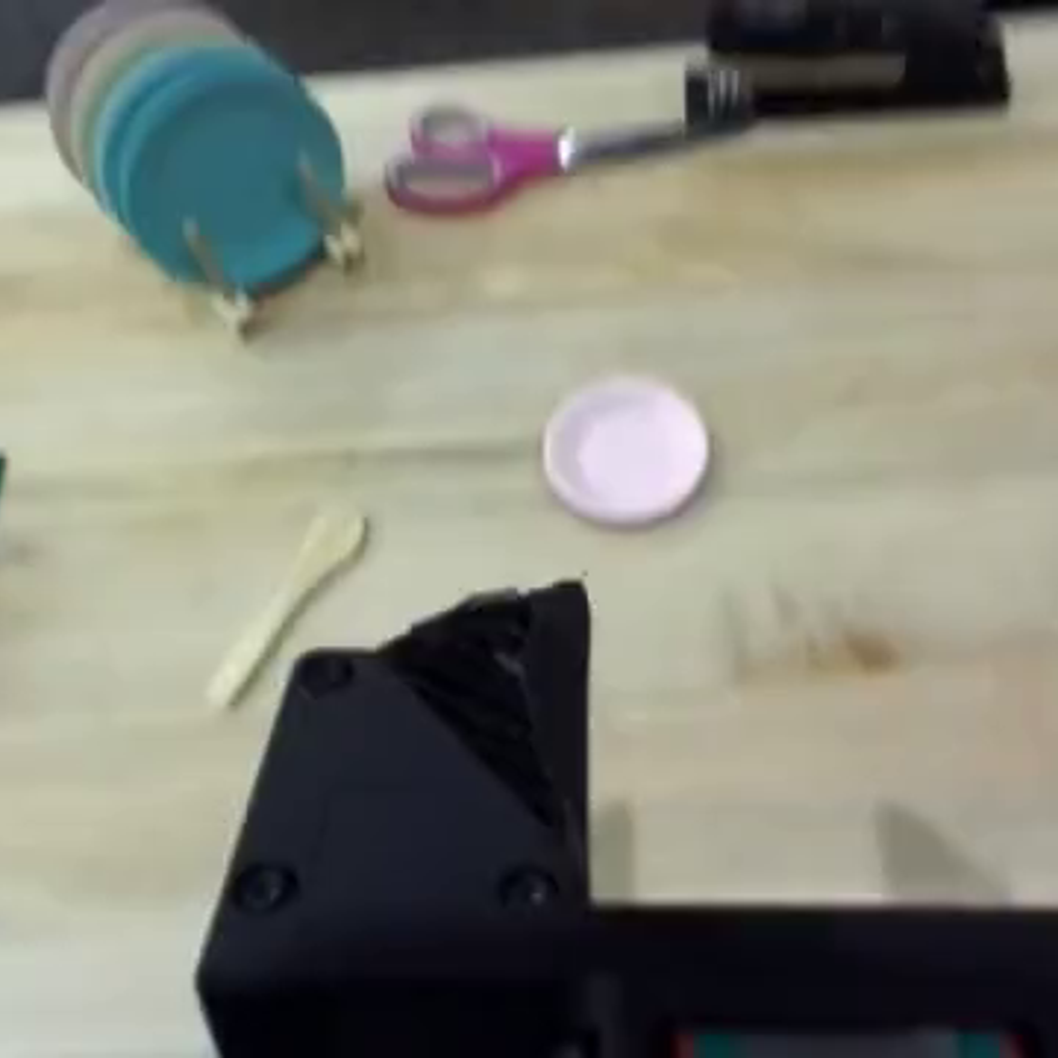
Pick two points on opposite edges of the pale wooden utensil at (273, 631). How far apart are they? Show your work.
Actual span ≈ 11.1 cm
Opposite edges: (222, 710), (354, 509)
Span in the image = √((354 - 222)² + (710 - 509)²) = 240 px
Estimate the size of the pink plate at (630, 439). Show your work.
Actual span ≈ 7.8 cm
Opposite edges: (545, 451), (706, 451)
Span in the image = 706 - 545 = 161 px
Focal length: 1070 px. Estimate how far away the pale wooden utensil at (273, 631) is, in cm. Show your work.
Distance from the camera = focal length × actual span / span in the image = 1070 × 11.1 / 240 = 49.5 cm
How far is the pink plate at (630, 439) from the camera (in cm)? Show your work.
Distance from the camera = focal length × actual span / span in the image = 1070 × 7.8 / 161 = 51.8 cm
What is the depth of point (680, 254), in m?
0.580
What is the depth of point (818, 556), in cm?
49.6
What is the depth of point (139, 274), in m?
0.596
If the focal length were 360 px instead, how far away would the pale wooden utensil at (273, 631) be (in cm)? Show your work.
Distance from the camera = focal length × actual span / span in the image = 360 × 11.1 / 240 = 16.6 cm
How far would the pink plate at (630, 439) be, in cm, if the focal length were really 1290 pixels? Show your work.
Distance from the camera = focal length × actual span / span in the image = 1290 × 7.8 / 161 = 62.5 cm
